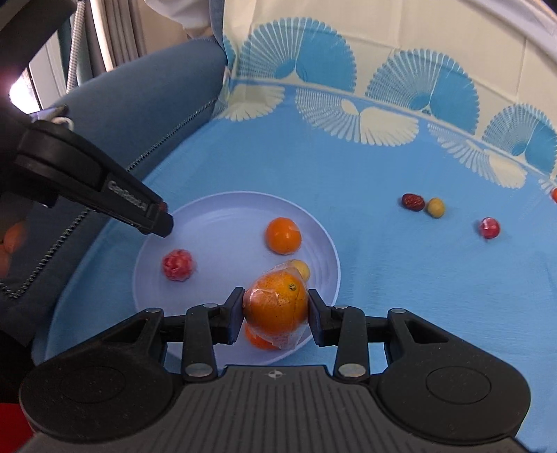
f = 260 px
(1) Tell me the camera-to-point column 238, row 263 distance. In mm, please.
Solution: 262
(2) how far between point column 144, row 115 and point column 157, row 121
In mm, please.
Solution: 31
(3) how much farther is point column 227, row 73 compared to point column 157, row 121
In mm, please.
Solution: 146
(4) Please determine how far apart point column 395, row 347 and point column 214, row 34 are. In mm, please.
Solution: 680
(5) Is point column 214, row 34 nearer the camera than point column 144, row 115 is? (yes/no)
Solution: No.
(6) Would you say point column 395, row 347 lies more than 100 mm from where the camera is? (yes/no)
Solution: No.
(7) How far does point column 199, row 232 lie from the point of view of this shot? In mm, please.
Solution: 283
